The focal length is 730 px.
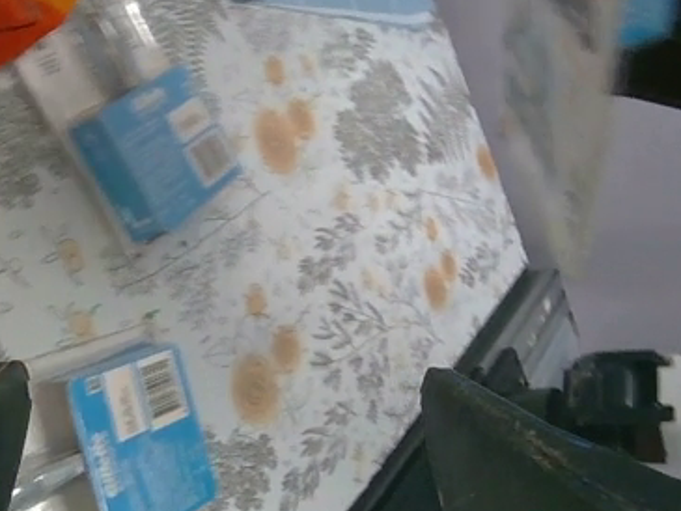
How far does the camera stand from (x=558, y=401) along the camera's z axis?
62.1 cm

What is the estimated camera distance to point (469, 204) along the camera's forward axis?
0.75m

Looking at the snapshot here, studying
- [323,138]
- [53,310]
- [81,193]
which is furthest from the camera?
[323,138]

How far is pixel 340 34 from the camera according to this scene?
1.996 feet

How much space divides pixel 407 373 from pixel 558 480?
0.49 metres

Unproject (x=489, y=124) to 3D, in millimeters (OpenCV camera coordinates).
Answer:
(159, -142, 838)

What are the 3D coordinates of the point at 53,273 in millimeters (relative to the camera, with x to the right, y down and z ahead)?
(-134, 8, 327)

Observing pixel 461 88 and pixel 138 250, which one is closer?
pixel 138 250

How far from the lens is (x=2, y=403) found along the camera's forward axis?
12.5 cm

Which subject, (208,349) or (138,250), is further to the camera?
(208,349)

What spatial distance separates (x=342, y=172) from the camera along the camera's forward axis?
0.56 m

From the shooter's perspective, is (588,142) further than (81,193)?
No

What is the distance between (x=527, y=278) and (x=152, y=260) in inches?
21.56

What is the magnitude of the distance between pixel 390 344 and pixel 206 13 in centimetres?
27.2

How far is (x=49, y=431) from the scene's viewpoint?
0.999 ft

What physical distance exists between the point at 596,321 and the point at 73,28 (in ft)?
2.36

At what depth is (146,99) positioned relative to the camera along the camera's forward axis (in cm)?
37.4

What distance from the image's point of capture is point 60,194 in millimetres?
340

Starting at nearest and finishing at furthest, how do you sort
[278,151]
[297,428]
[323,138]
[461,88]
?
[297,428], [278,151], [323,138], [461,88]

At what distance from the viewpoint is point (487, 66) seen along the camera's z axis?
83.6 centimetres

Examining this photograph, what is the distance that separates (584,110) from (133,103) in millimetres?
215

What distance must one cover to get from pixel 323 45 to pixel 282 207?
0.16 m

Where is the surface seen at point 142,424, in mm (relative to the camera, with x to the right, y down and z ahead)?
(-90, 77, 324)
